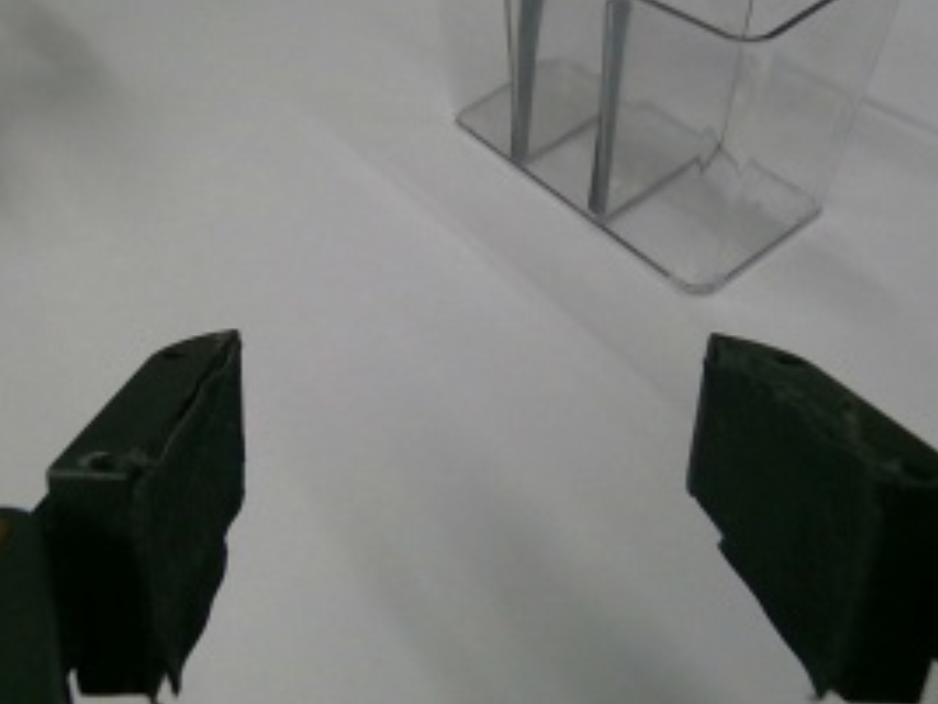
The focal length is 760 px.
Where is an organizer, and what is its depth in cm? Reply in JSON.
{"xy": [666, 92], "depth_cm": 19.0}
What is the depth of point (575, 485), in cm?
19.9
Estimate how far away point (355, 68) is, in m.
0.338
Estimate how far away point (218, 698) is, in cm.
18.3
